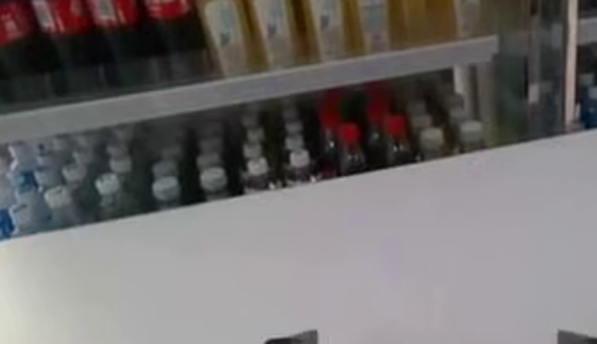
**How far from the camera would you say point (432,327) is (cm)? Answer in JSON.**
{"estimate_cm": 26.4}

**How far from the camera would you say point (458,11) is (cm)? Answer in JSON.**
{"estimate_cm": 89.4}

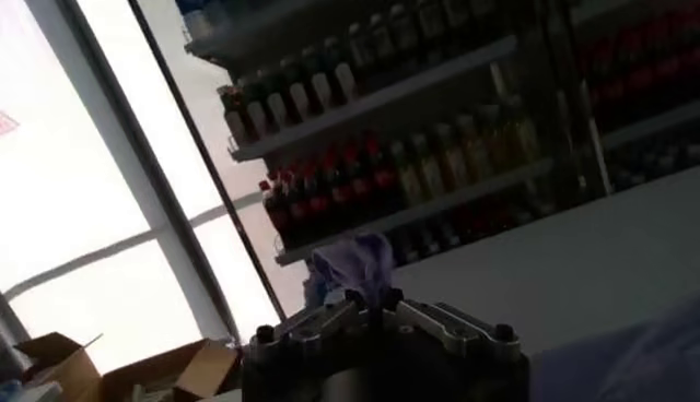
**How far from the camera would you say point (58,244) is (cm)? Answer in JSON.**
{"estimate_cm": 202.0}

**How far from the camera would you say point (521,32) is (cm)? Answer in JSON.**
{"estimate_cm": 98.6}

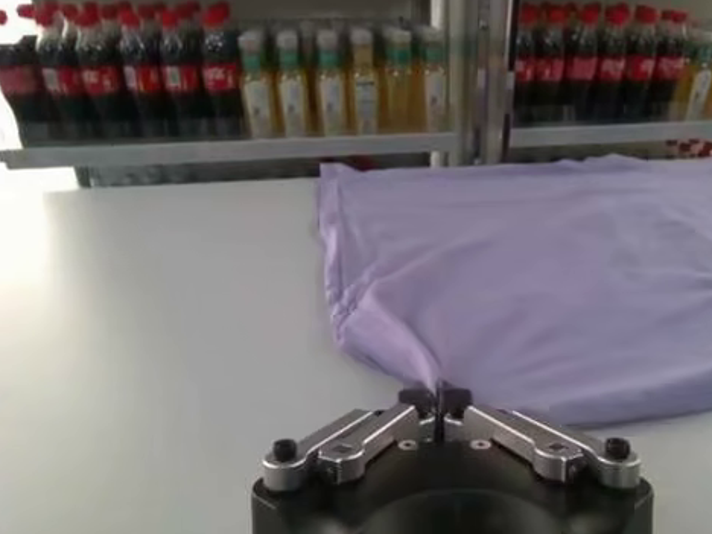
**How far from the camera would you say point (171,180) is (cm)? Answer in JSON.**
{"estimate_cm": 127.8}

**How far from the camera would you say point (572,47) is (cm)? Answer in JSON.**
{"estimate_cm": 104.9}

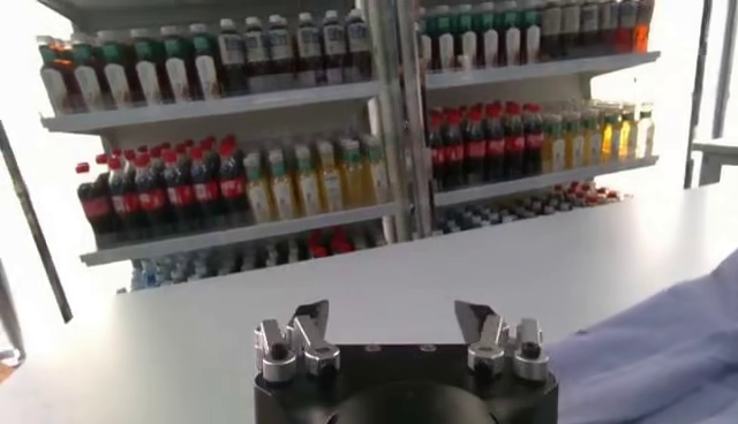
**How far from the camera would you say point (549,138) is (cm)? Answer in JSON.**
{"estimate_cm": 128.2}

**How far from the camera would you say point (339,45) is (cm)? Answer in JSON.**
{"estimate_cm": 109.9}

